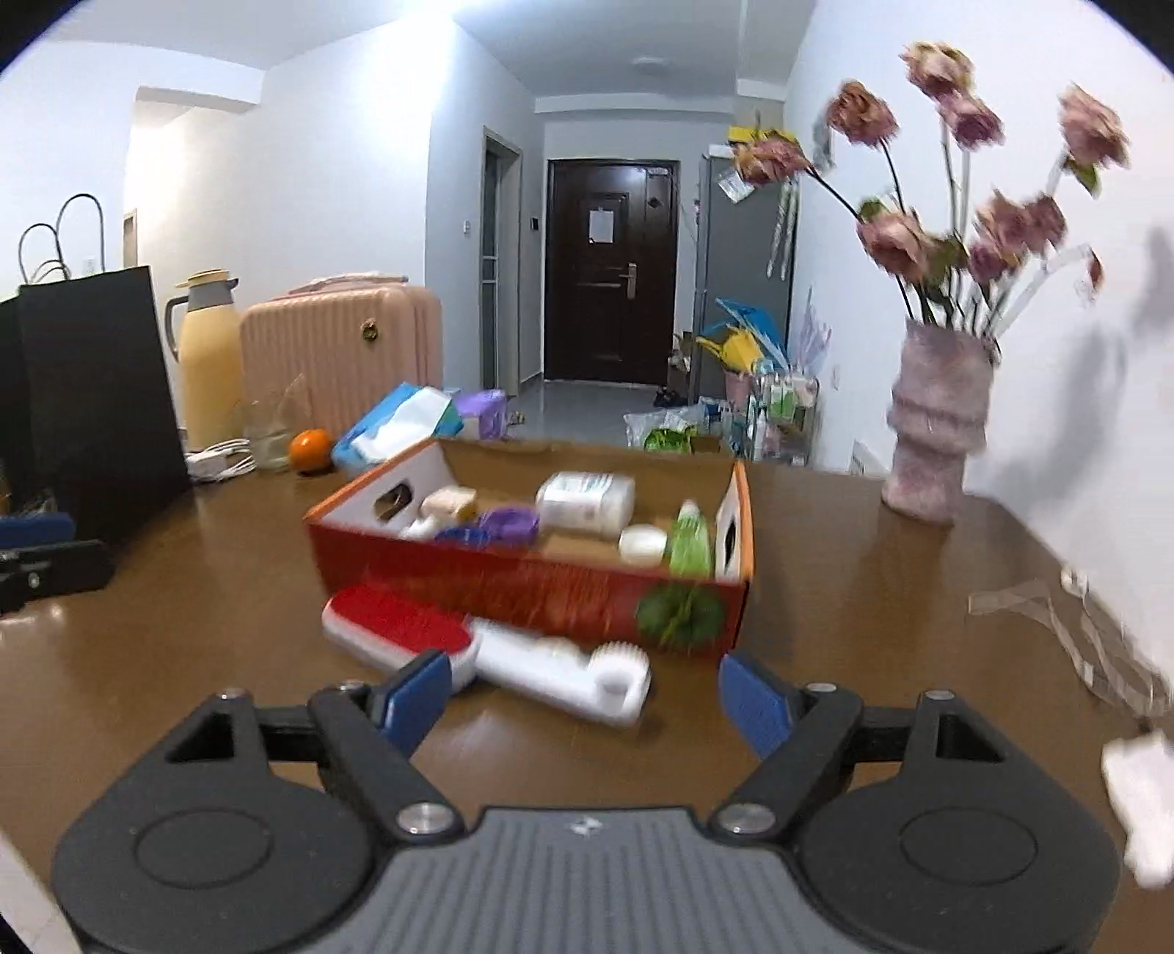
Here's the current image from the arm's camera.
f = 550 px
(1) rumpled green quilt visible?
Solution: No.
(2) Give the pixel coordinates of a red-and-white brush. Don't guess: give none if it isn't shown.
Solution: (x=485, y=646)
(3) I want to know how far the green bottle at (x=690, y=545) is from the camera. Answer in a sentence. Don't guess: give none if it isn't shown.
Solution: I'd say 45.9 cm.
(4) Give the true size of the white bottle at (x=585, y=501) along its longest axis. Tell me briefly. Don't guess: give none if it isn't shown.
Solution: Probably 9.1 cm.
(5) Where in the image can you see the orange cardboard box? Don't guess: give none if it isn't shown.
Solution: (x=514, y=580)
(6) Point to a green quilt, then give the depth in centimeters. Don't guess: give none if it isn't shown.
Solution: none
